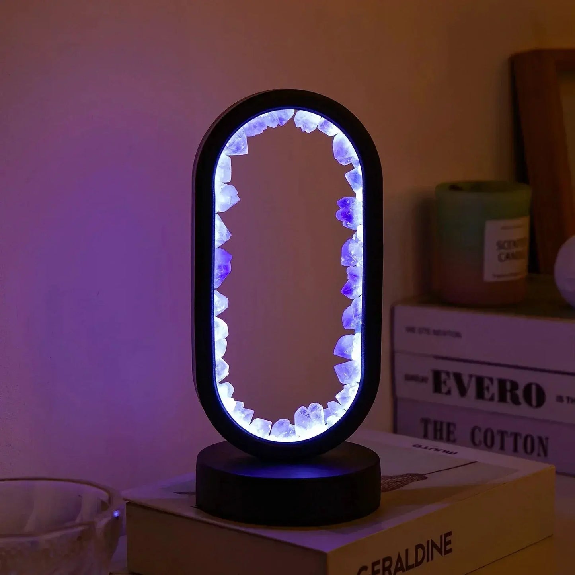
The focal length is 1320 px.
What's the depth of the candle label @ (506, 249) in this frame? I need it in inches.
Approximately 39.4in.
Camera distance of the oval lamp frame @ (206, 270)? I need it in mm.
688mm, roughly.
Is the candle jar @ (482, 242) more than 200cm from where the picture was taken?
No.
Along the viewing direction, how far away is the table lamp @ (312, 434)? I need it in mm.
About 716mm.
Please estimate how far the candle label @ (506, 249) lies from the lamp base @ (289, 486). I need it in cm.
About 37.6cm apart.
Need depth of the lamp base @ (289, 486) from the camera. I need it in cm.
The depth is 69.2cm.
